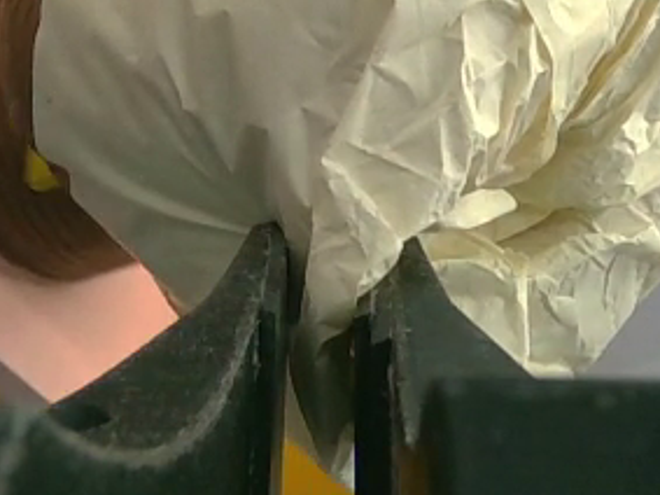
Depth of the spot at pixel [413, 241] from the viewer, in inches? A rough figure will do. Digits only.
5

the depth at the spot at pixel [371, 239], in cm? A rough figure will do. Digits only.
12

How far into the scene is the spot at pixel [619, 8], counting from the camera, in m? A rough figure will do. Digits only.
0.13

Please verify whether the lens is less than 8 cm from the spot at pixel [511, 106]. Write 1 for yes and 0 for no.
0

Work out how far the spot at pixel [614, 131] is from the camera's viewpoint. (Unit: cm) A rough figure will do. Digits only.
15

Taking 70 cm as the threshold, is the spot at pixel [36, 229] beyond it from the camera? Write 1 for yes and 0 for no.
0

